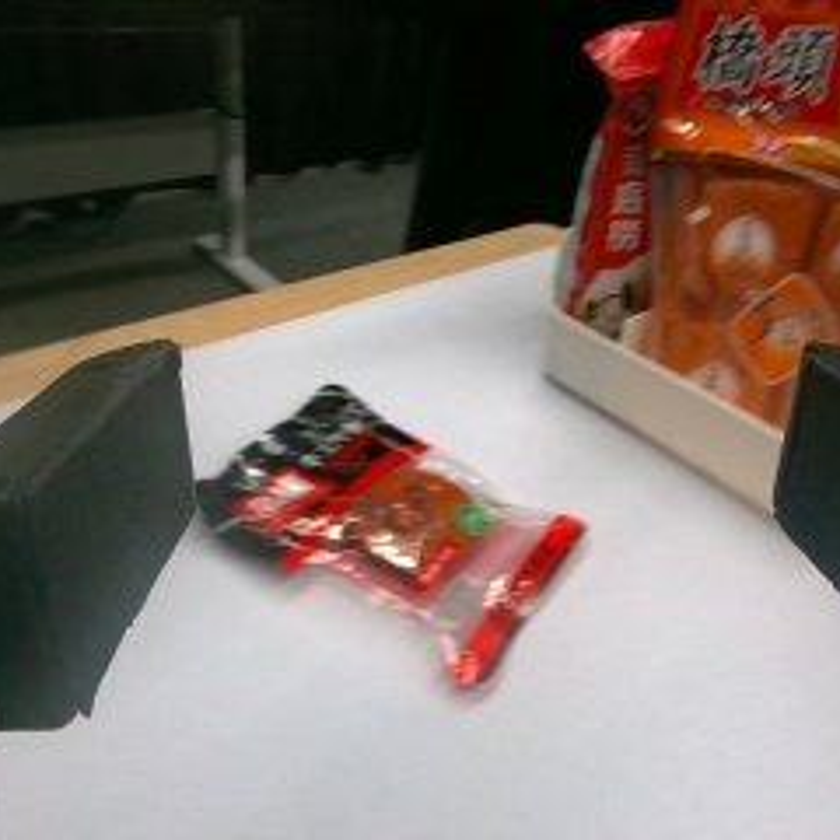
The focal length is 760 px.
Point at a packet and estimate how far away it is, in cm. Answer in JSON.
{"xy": [341, 498], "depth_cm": 34.2}
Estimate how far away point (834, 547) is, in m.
0.092
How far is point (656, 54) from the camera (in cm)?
36.7
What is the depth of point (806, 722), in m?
0.298
